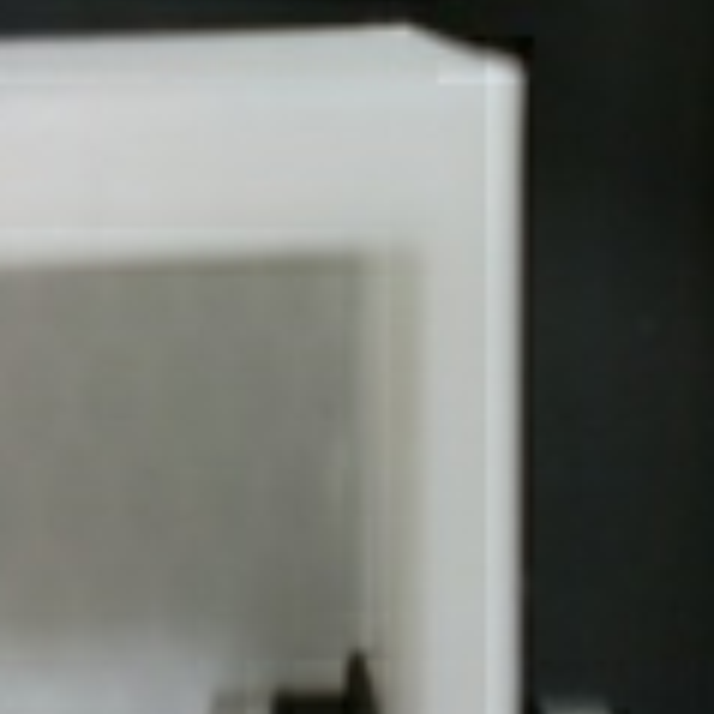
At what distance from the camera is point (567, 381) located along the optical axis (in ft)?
0.498

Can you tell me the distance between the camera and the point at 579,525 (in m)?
0.150

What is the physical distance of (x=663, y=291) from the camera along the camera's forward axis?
153 mm

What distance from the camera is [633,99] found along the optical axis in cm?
15.5

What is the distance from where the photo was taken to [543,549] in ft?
0.493

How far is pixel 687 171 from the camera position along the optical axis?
15.4 centimetres

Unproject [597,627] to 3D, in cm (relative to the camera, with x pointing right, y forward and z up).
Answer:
(3.7, 14.9, -2.4)

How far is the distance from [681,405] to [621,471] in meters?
0.011

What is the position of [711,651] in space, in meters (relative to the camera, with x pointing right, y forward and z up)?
(0.055, 0.149, -0.025)

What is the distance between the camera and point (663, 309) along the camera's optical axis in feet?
0.500

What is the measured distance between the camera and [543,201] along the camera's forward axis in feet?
0.505

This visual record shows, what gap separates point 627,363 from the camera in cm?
15.2

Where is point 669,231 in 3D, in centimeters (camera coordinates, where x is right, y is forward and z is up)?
(5.0, 15.3, 1.1)
